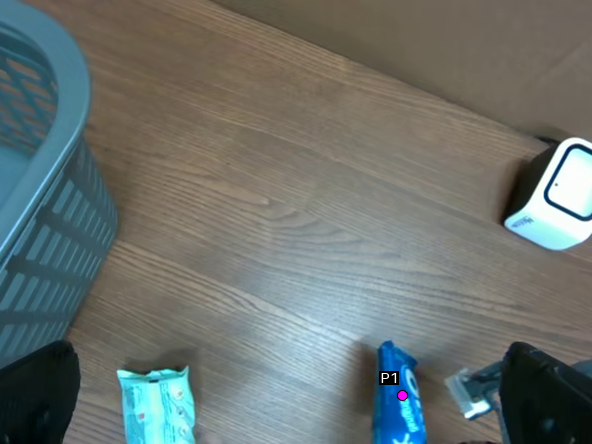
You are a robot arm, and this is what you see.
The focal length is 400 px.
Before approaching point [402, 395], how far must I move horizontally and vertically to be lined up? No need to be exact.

12 cm right and 25 cm down

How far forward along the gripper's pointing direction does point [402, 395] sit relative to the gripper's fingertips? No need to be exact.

around 21 cm

